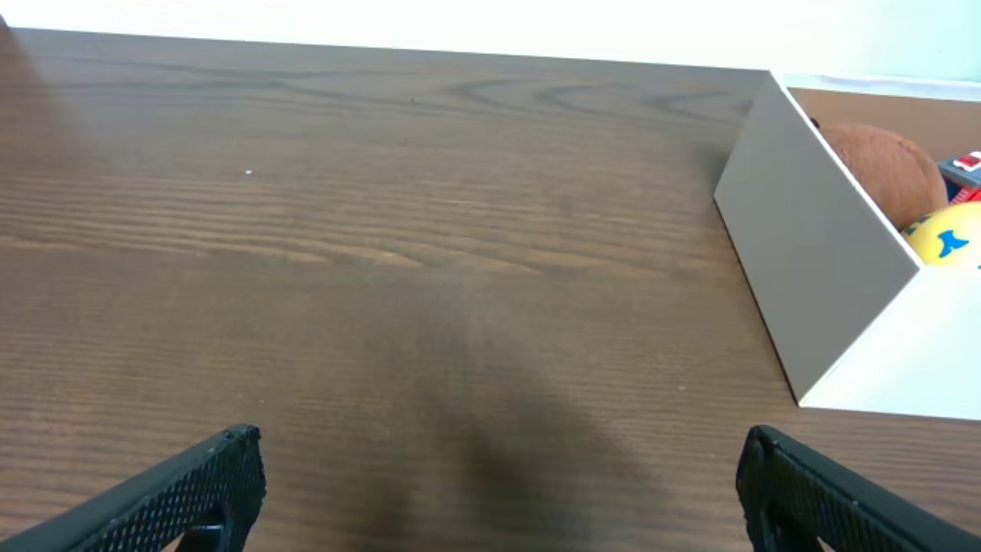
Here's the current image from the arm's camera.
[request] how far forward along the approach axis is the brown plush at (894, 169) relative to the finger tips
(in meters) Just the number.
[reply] 0.191
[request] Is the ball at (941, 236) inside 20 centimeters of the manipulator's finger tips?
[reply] no
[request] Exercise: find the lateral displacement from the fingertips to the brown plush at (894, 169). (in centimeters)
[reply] right by 21.4
